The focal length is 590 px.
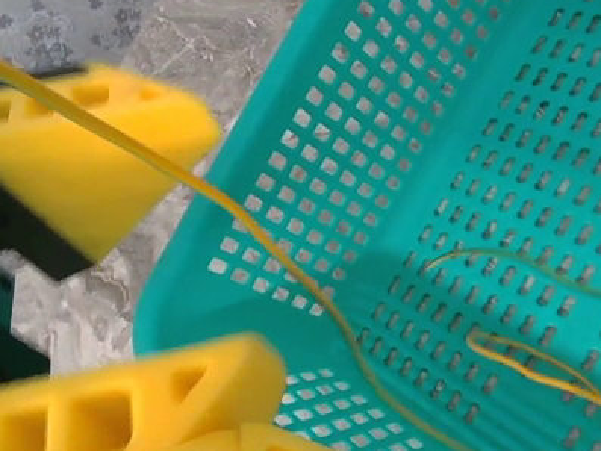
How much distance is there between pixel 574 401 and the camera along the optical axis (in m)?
0.250

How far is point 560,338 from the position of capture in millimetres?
258

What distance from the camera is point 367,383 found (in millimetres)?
292

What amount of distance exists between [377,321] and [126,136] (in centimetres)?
19.5

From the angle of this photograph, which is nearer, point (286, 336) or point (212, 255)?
point (212, 255)

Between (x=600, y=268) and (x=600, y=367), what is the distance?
4.0cm

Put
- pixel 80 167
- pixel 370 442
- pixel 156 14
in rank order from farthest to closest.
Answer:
pixel 156 14
pixel 370 442
pixel 80 167

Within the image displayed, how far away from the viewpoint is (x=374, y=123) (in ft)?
0.922

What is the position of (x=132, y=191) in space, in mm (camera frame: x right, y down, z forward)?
(-45, -9, 155)

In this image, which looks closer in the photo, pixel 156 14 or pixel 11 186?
pixel 11 186

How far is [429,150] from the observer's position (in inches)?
12.06

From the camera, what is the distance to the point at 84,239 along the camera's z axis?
16.5 cm

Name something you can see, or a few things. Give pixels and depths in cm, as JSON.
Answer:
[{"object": "teal basket floor", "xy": [533, 50], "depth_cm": 30.3}]

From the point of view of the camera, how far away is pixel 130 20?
55.9 centimetres

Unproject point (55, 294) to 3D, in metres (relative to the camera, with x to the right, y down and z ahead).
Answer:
(-0.195, 0.055, 0.451)

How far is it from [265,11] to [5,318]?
31.5cm

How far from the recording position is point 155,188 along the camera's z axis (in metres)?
0.156

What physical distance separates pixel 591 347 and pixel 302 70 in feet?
0.533
